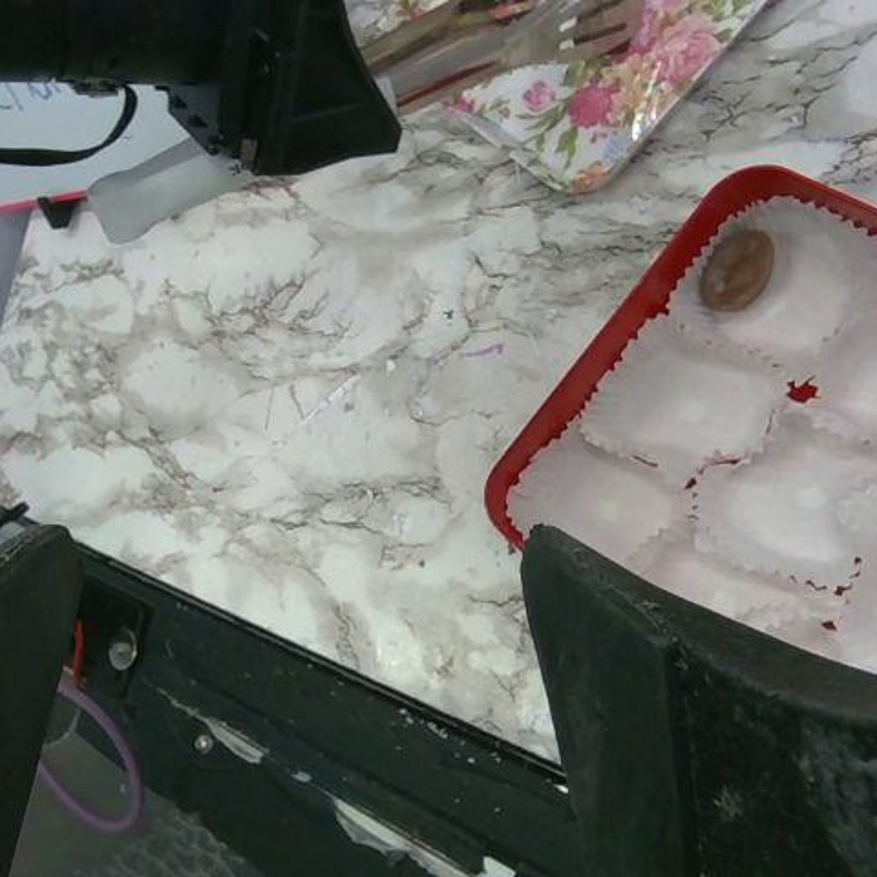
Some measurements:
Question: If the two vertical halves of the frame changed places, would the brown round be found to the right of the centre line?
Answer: no

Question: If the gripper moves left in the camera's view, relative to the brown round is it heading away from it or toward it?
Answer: away from it

